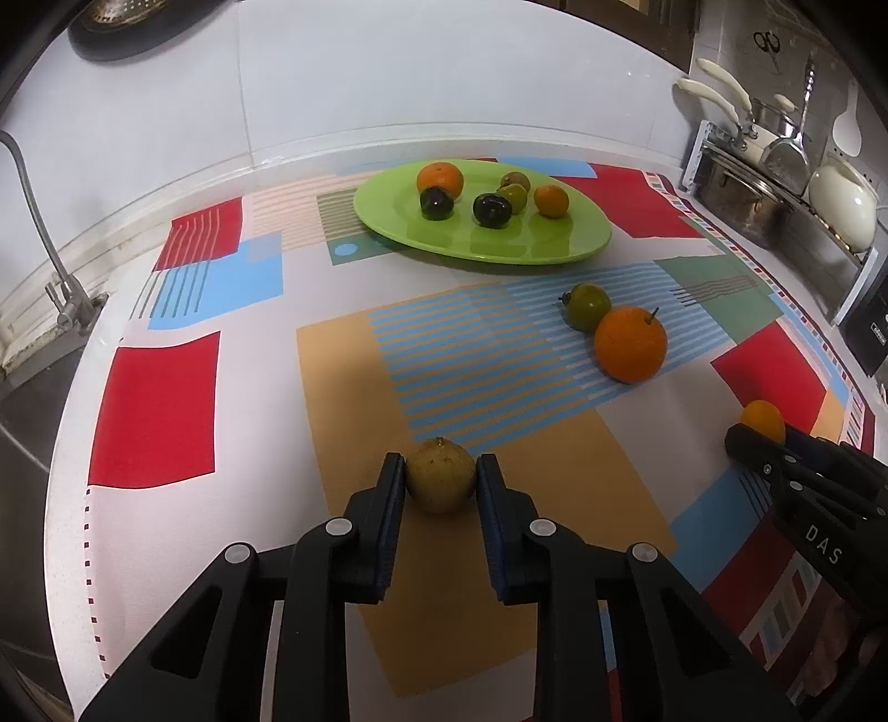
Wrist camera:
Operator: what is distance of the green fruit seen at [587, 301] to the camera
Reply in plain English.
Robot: The green fruit seen at [587, 301] sits about 17.3 centimetres away.
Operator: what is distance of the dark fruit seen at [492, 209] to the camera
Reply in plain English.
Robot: The dark fruit seen at [492, 209] sits about 23.4 centimetres away.
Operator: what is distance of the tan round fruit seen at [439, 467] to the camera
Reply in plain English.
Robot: The tan round fruit seen at [439, 467] sits about 10.9 centimetres away.
